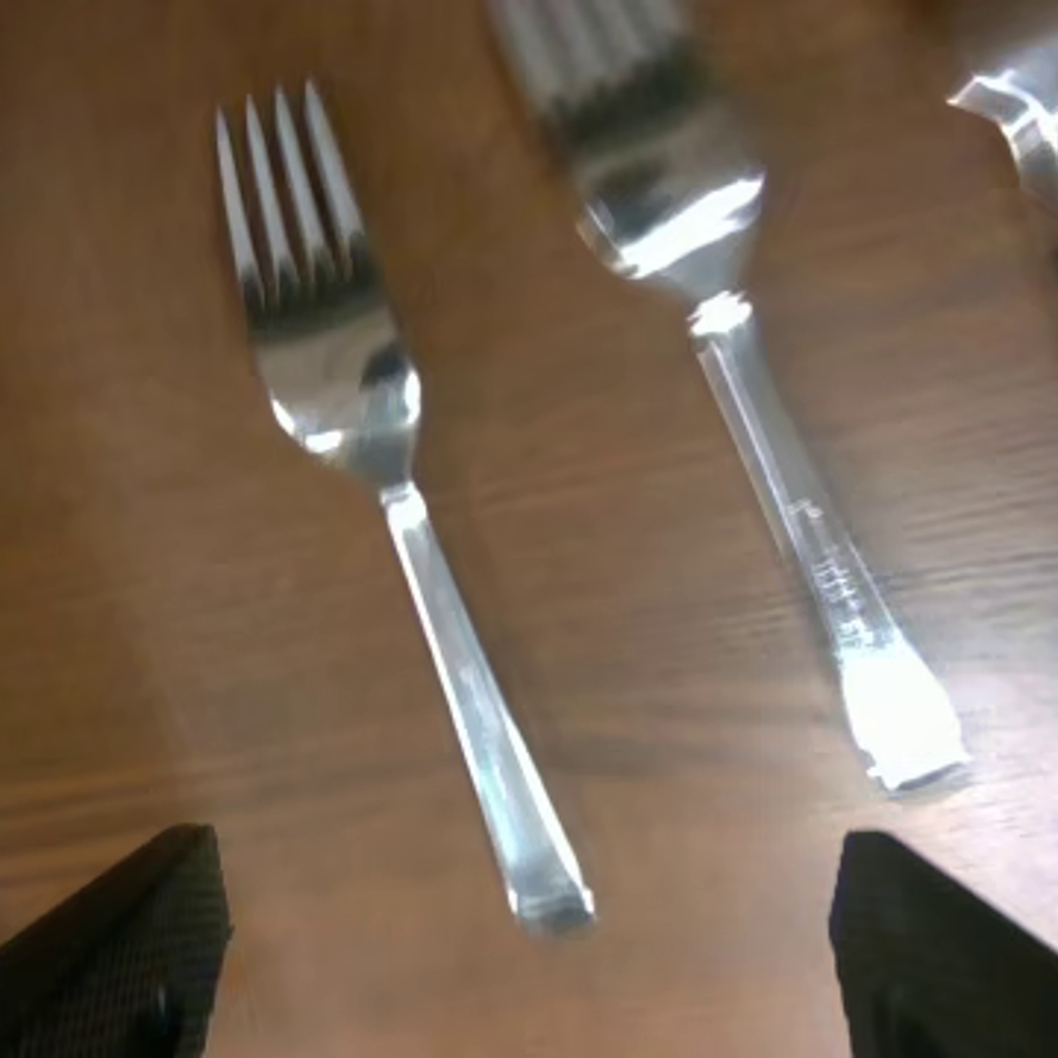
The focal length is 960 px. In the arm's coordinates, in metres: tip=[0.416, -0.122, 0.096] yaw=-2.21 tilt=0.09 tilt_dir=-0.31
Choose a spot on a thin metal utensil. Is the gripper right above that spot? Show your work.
Thin metal utensil: at (1033, 42)
Where the gripper would land: (535, 529)
Offset right in the image ≈ 0.082 m
Offset up in the image ≈ 0.088 m
Image right, in the arm's axes = (cos(yaw), sin(yaw)) = (cos(-2.21), sin(-2.21)) = (-0.597, -0.803)
Image up, in the arm's axes = (-sin(yaw), cos(yaw)) = (0.803, -0.597)
Move = offset right × image right + offset up × image up = 0.082 × (-0.597, -0.803) + 0.088 × (0.803, -0.597) = (0.022, -0.118) m
Target = tip + move = (0.416, -0.122) + (0.022, -0.118) = (0.438, -0.240) m
Distance to move = √(0.022² + (-0.118)²) = 0.120 m
Lined up (within 0.02 m)? 0.120 ≥ 0.02, so no
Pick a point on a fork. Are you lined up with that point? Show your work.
Fork: at (321, 318)
Where the gripper would land: (535, 529)
Offset right in the image ≈ -0.040 m
Offset up in the image ≈ 0.041 m
Image right, in the arm's axes = (cos(yaw), sin(yaw)) = (cos(-2.21), sin(-2.21)) = (-0.597, -0.803)
Image up, in the arm's axes = (-sin(yaw), cos(yaw)) = (0.803, -0.597)
Move = offset right × image right + offset up × image up = -0.040 × (-0.597, -0.803) + 0.041 × (0.803, -0.597) = (0.057, 0.008) m
Target = tip + move = (0.416, -0.122) + (0.057, 0.008) = (0.473, -0.114) m
Distance to move = √(0.057² + 0.008²) = 0.058 m
Lined up (within 0.02 m)? 0.058 ≥ 0.02, so no
